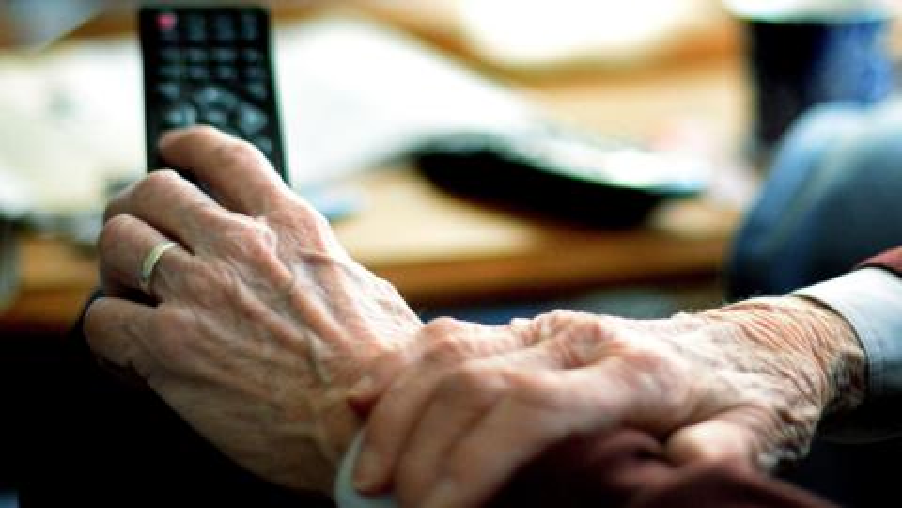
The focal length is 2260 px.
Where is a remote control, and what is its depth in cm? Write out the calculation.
Pixel: (209, 76)
Edges: (147, 8), (284, 177)
Span in the image = √((284 - 147)² + (177 - 8)²) = 218 px
Physical span ≈ 8.6 cm
Depth = focal length · physical span / span in the image = 2260 · 8.6 / 218 = 89.2 cm
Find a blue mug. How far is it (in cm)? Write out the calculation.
Pixel: (814, 64)
Edges: (754, 89), (886, 38)
Span in the image = √((886 - 754)² + (89 - 38)²) = 142 px
Physical span ≈ 7.4 cm
Depth = focal length · physical span / span in the image = 2260 · 7.4 / 142 = 117.8 cm
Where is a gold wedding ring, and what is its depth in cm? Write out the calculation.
Pixel: (153, 264)
Edges: (141, 290), (166, 241)
Span in the image = √((166 - 141)² + (290 - 241)²) = 55 px
Physical span ≈ 1.9 cm
Depth = focal length · physical span / span in the image = 2260 · 1.9 / 55 = 78.1 cm
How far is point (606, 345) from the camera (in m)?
0.740
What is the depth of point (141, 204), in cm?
82.3
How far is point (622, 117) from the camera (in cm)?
130.6
